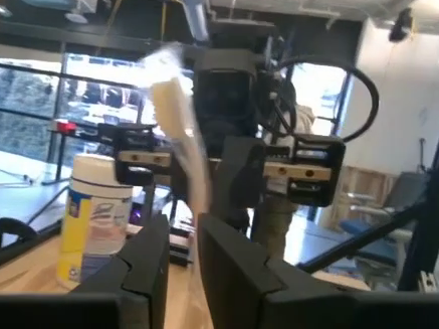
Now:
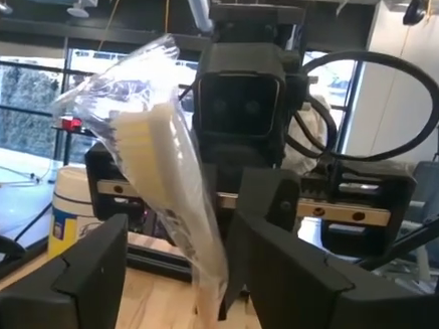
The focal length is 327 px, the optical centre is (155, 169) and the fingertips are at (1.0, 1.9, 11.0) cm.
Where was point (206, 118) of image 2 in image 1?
[200, 104]
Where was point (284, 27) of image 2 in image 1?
[262, 39]
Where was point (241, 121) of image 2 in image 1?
[225, 105]
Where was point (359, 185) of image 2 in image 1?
[310, 152]
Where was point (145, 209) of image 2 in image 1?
[154, 176]
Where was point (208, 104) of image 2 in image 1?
[202, 93]
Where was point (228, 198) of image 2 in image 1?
[214, 162]
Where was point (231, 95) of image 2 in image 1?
[218, 86]
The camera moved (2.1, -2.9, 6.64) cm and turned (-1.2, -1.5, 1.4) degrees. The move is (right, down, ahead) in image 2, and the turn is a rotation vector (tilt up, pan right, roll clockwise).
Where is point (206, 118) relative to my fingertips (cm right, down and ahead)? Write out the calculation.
Same point in image 1: (200, 104)
Lens distortion: small
Corrected for the turn = (200, 104) rotated by (1.2, 1.5, -1.4) degrees = (207, 95)
Parallax in y = 95 - 118 = -23 px
Pixels from centre = 95 - 169 = -74 px
Depth = (focal length * move down - pixels from centre * move ahead) / parallax = (327 * (-2.9) - (-74) * 6.64) / (-23) = (-948.3 - (-491.36)) / (-23) = -456.94 / (-23) = 19.9 cm
Right of the camera = (x - centre x) * depth / focal length = (206 - 155) * 19.9 / 327 = 3.1 cm
Down from the camera = (y - centre y) * depth / focal length = (118 - 169) * 19.9 / 327 = -3.1 cm
Offset = (right, down, depth) - fingertips = (3.1, -3.1, 19.9) - (1.0, 1.9, 11.0) = (2.1, -5.0, 8.9) cm
Would the fingertips close on that exact spot? no
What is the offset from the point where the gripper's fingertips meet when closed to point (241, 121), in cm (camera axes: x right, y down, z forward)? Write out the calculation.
Same point in image 1: (225, 105)
Lens distortion: small
Corrected for the turn = (225, 105) rotated by (1.2, 1.5, -1.4) degrees = (233, 96)
Parallax in y = 96 - 121 = -25 px
Pixels from centre = 96 - 169 = -73 px
Depth = (focal length * move down - pixels from centre * move ahead) / parallax = (327 * (-2.9) - (-73) * 6.64) / (-25) = (-948.3 - (-484.72)) / (-25) = -463.58 / (-25) = 18.5 cm
Right of the camera = (x - centre x) * depth / focal length = (241 - 155) * 18.5 / 327 = 4.9 cm
Down from the camera = (y - centre y) * depth / focal length = (121 - 169) * 18.5 / 327 = -2.7 cm
Offset = (right, down, depth) - fingertips = (4.9, -2.7, 18.5) - (1.0, 1.9, 11.0) = (3.9, -4.6, 7.5) cm
Would the fingertips close on that exact spot? no
